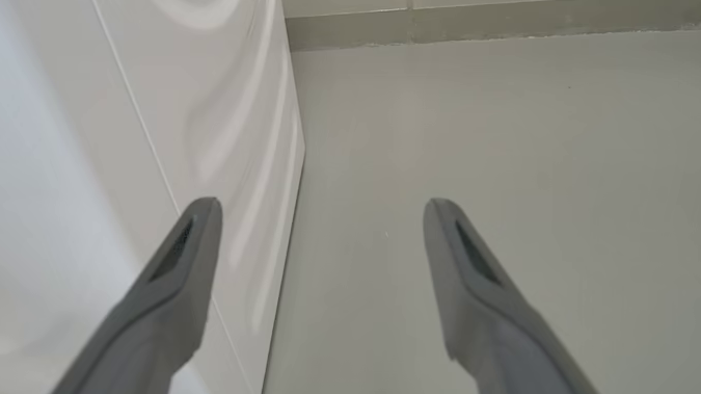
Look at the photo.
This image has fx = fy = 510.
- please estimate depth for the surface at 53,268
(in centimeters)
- About 26.6 centimeters.
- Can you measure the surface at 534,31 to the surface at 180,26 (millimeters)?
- About 777 millimeters apart.
